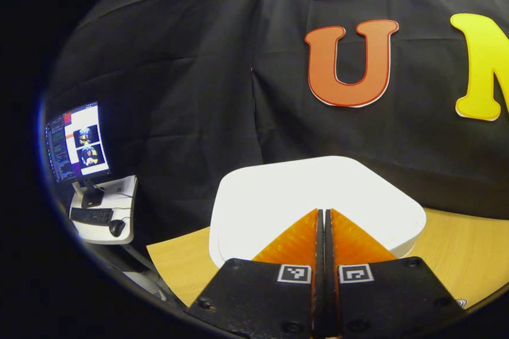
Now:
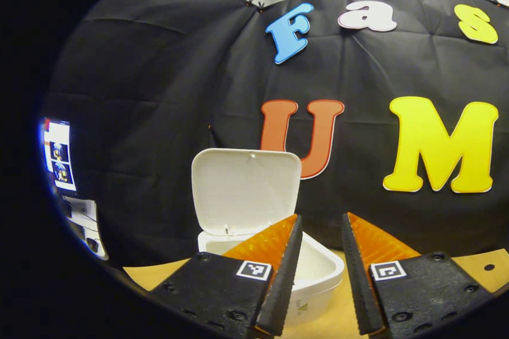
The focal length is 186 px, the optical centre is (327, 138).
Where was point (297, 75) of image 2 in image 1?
[338, 4]
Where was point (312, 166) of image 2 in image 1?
[370, 90]
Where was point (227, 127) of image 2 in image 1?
[270, 65]
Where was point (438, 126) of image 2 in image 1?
[507, 45]
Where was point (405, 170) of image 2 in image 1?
[480, 92]
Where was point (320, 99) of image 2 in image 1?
[369, 20]
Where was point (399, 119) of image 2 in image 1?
[463, 34]
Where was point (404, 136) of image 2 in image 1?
[474, 52]
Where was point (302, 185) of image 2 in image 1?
[361, 113]
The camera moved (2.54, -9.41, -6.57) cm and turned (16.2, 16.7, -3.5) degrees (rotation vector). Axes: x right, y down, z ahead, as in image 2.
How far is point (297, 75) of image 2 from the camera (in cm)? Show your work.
In image 1: (338, 4)
Lens distortion: too large to triangulate
Estimated depth ≈ 63.3 cm
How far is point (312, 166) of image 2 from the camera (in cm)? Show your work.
In image 1: (370, 90)
Lens distortion: too large to triangulate
Estimated depth ≈ 58.1 cm
